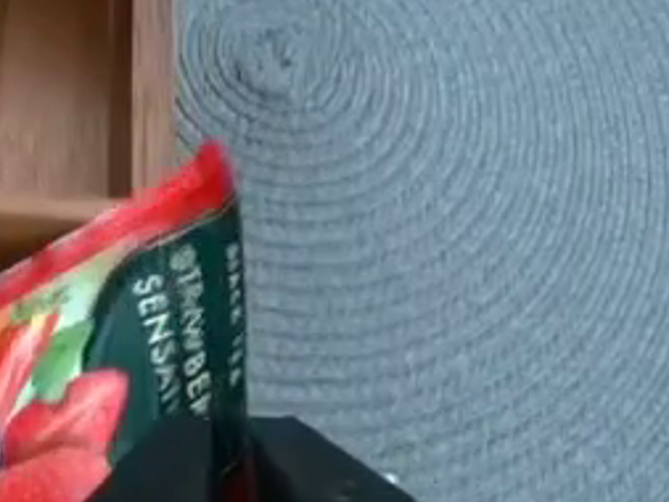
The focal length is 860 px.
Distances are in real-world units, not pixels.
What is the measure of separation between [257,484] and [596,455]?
135mm

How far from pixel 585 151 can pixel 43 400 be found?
173 millimetres

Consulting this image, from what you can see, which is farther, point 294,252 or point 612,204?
point 612,204

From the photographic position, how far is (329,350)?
197 mm

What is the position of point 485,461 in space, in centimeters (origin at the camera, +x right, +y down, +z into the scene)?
(3.2, 4.7, 19.9)

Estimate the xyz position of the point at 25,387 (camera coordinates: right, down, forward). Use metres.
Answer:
(-0.046, 0.020, 0.121)

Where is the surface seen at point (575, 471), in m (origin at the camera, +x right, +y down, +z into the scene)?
(0.052, 0.050, 0.206)

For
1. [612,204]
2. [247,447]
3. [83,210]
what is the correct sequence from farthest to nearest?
[612,204]
[83,210]
[247,447]

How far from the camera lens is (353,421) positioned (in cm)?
19.2

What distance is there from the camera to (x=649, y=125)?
0.259m

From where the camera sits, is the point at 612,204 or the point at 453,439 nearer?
the point at 453,439

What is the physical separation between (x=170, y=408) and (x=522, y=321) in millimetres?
124

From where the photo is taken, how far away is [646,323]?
230mm

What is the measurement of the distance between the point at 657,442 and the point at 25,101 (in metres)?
0.166

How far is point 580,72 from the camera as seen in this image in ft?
0.848

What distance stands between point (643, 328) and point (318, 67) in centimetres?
10.3

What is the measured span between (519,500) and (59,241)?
12.1 cm

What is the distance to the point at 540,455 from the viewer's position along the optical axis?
20.5 centimetres

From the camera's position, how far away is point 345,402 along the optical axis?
19.3cm

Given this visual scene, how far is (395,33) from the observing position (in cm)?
24.2

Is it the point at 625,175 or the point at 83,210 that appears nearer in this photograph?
the point at 83,210

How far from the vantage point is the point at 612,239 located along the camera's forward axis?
0.238 metres

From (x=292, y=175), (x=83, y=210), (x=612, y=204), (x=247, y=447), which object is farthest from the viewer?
(x=612, y=204)
